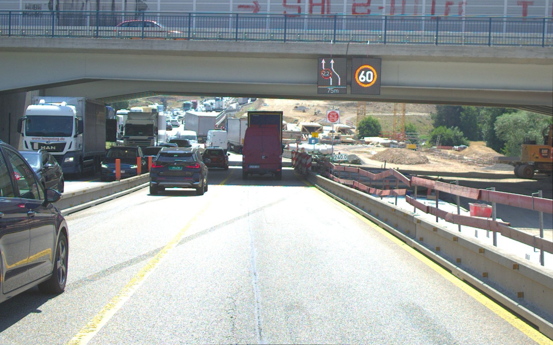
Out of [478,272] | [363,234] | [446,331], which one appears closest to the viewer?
[446,331]

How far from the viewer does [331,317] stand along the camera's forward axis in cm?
919

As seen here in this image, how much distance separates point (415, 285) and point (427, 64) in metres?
35.2

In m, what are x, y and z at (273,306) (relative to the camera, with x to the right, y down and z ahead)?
(-0.01, 1.36, 9.86)

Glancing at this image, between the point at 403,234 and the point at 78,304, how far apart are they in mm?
9133

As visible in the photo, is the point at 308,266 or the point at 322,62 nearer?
the point at 308,266

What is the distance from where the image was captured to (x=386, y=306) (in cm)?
992

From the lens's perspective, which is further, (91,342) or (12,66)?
(12,66)

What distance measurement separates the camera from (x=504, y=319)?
919cm

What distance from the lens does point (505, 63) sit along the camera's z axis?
44.8 metres

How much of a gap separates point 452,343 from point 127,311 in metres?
3.21

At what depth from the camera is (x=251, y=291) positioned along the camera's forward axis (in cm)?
1081

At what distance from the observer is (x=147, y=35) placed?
50383 mm

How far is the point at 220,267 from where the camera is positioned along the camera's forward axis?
13.0m

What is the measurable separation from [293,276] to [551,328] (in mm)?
4463

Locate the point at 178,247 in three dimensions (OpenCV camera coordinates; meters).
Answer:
(-1.51, 1.23, 15.50)

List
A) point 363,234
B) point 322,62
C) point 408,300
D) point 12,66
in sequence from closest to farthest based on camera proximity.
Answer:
point 408,300
point 363,234
point 322,62
point 12,66

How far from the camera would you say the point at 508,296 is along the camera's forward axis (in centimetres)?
979

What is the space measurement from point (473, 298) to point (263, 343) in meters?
3.35

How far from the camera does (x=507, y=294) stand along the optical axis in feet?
32.6

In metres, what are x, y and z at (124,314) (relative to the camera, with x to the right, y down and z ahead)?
(-1.41, 1.36, 9.28)

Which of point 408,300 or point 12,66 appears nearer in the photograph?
point 408,300

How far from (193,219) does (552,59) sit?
26.5 m
